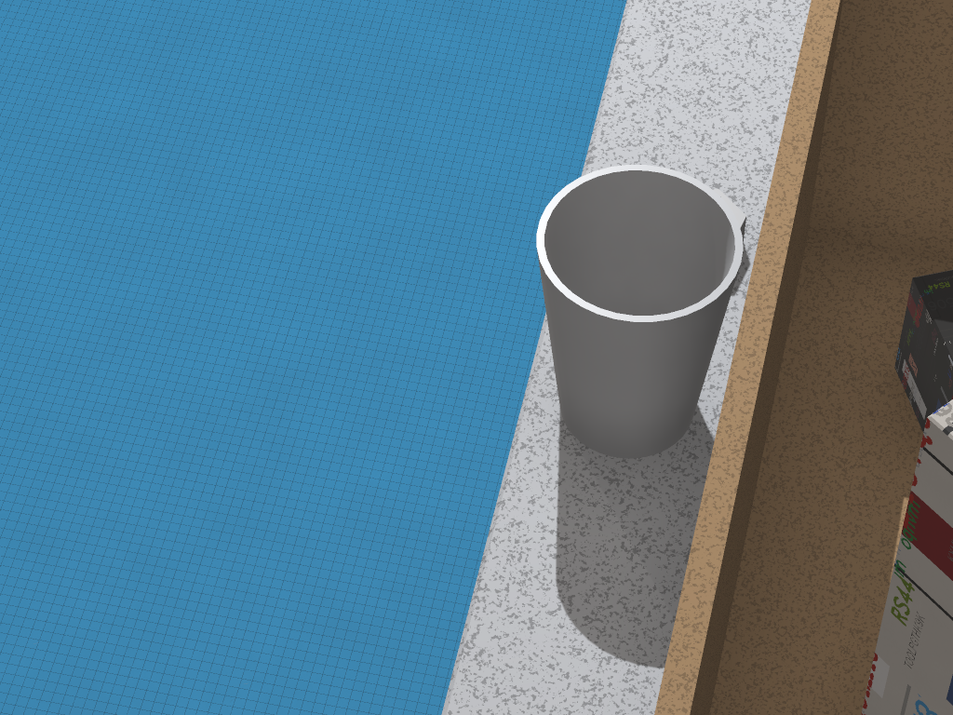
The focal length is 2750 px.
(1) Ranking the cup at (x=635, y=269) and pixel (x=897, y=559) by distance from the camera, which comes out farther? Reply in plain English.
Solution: As for the cup at (x=635, y=269) and pixel (x=897, y=559), the farther away is the cup at (x=635, y=269).
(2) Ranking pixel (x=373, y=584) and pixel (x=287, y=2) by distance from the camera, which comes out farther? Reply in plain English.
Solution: As for pixel (x=373, y=584) and pixel (x=287, y=2), the farther away is pixel (x=287, y=2).
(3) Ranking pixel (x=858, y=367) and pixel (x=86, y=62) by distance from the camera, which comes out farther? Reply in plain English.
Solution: As for pixel (x=858, y=367) and pixel (x=86, y=62), the farther away is pixel (x=86, y=62).
